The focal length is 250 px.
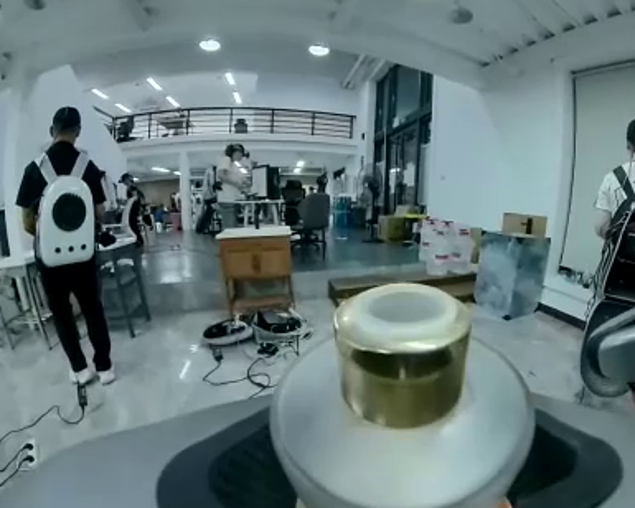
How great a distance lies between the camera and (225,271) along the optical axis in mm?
2224

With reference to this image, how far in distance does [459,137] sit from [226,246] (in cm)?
341.6

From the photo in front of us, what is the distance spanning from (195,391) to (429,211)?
411.1cm

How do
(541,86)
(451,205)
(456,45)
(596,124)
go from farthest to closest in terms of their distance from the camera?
(451,205) → (456,45) → (541,86) → (596,124)

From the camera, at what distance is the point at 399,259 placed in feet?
10.28

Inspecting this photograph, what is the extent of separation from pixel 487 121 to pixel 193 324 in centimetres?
406.4

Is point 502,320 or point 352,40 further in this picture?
point 352,40

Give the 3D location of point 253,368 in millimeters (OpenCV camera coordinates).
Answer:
(-457, 749, 1623)

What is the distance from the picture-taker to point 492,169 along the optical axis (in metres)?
2.53

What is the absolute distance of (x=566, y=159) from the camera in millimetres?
1559

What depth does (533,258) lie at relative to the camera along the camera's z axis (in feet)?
5.69

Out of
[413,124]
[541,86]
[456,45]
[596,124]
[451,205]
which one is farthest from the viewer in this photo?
[413,124]

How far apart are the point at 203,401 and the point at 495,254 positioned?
261.1 centimetres

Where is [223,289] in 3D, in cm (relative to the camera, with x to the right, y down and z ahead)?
(-98.6, 35.6, 265.1)

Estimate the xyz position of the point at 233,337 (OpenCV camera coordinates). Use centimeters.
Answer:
(-65.0, 61.0, 187.2)

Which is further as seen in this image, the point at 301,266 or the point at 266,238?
the point at 301,266

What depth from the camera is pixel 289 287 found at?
260.3 cm

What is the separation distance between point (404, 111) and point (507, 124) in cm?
350.7

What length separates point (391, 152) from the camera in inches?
234.21

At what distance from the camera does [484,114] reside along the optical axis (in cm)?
255.6

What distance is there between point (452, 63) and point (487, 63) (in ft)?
1.69

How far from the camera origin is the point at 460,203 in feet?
10.56

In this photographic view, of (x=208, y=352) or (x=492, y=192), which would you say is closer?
(x=208, y=352)
